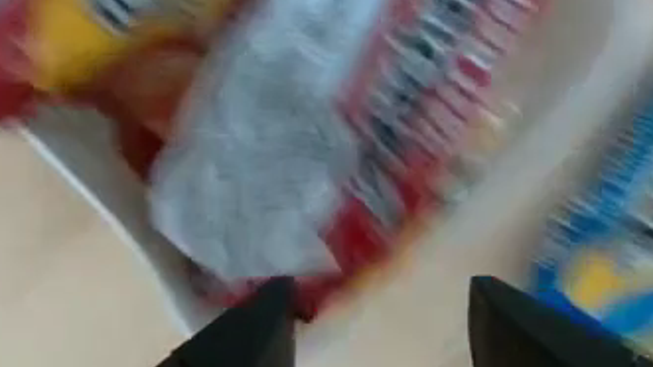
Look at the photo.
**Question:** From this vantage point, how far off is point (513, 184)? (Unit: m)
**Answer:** Close to 0.250 metres.

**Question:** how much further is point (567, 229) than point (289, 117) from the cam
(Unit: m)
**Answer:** 0.109 metres more distance.

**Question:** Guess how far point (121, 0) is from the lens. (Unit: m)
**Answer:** Close to 0.127 metres.

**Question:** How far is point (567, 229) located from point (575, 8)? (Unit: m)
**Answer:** ~0.085 metres

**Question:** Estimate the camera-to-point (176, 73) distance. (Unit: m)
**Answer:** That's 0.145 metres.

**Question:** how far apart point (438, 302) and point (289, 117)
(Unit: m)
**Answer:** roughly 0.143 metres

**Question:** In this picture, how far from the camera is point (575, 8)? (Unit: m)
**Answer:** Around 0.247 metres.

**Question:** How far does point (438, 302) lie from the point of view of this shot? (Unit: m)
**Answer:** 0.248 metres or so.

